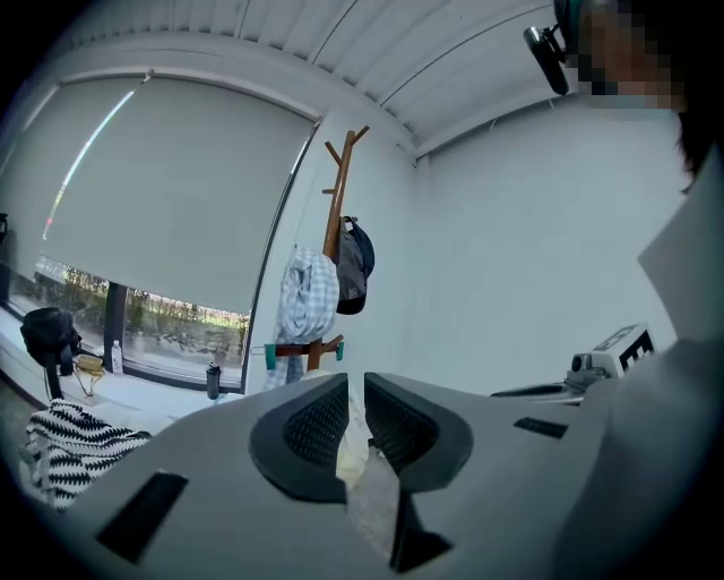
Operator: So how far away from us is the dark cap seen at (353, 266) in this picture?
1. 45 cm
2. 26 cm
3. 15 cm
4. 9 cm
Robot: 1. 45 cm
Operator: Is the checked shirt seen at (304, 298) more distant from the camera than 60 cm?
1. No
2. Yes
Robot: 1. No
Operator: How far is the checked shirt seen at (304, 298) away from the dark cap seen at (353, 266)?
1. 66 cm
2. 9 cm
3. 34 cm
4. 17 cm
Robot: 4. 17 cm
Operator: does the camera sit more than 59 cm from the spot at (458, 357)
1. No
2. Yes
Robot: 2. Yes
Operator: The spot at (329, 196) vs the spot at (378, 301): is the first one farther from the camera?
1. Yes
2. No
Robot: 2. No
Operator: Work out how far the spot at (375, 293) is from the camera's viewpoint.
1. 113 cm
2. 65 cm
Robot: 1. 113 cm
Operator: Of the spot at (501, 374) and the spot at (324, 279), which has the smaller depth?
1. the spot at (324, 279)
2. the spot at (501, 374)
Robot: 1. the spot at (324, 279)
